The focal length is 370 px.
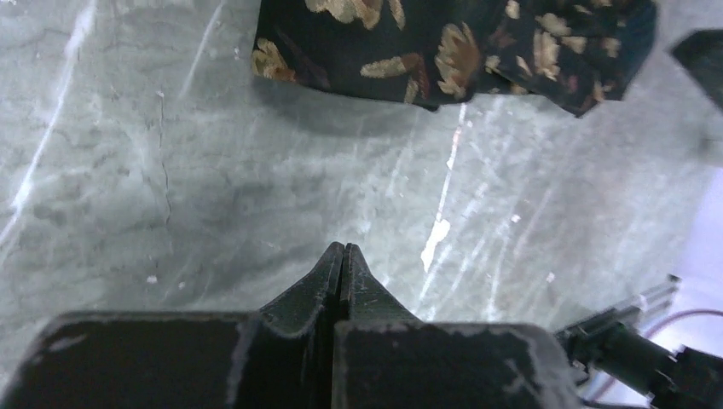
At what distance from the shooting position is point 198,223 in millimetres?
141

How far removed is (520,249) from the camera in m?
0.288

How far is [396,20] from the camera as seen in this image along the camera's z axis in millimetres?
111

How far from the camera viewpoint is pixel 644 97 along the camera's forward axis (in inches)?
13.06

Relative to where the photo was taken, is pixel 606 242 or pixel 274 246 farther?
pixel 606 242

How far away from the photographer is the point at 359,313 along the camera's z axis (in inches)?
3.11

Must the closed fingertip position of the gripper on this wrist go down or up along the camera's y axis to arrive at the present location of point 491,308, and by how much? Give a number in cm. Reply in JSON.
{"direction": "down", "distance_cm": 6.4}

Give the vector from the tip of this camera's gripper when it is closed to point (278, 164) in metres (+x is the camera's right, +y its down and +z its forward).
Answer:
(-0.028, -0.035, 0.003)

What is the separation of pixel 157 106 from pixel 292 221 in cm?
6.9

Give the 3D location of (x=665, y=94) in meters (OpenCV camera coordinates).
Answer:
(0.298, -0.110, 0.355)

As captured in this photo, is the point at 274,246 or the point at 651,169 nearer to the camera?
the point at 274,246

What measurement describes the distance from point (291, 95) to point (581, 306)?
0.410 metres

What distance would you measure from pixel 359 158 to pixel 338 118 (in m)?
0.023

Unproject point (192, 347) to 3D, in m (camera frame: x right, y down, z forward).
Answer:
(-0.015, 0.012, 0.032)

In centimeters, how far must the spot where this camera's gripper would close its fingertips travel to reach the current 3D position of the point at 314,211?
2.9

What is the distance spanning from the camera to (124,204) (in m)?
0.124

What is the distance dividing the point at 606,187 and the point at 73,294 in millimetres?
401

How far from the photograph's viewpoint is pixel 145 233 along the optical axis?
0.131 metres

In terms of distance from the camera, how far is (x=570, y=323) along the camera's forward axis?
406mm

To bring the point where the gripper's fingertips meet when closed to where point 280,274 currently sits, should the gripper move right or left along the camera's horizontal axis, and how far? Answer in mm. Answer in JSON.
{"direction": "left", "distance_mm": 31}

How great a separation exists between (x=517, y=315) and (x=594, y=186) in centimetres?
13.6

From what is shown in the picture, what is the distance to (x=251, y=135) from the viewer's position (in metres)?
0.142

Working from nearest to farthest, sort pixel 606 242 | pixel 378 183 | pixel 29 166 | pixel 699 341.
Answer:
pixel 29 166 < pixel 378 183 < pixel 606 242 < pixel 699 341

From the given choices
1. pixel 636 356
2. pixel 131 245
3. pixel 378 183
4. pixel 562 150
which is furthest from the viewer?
pixel 636 356

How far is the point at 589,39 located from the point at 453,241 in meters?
0.158

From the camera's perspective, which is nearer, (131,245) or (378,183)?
(131,245)

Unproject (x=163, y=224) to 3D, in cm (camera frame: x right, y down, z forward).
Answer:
(-7.2, 0.6, 13.4)
